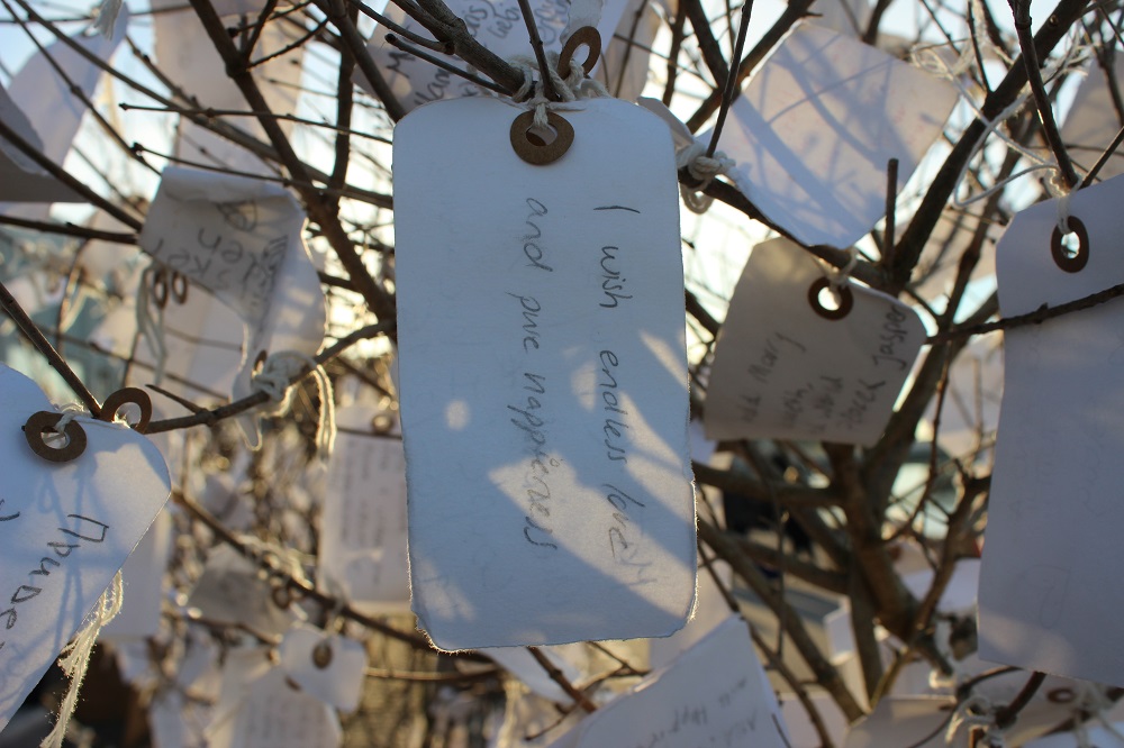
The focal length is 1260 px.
Q: I need the length of the tag with two eyelets at [543, 376]. [millimetres] A rough figure will do.
A: It's about 112 mm long.
Q: More than 40 mm wide: is that true of the tag with two eyelets at [543, 376]?
A: yes
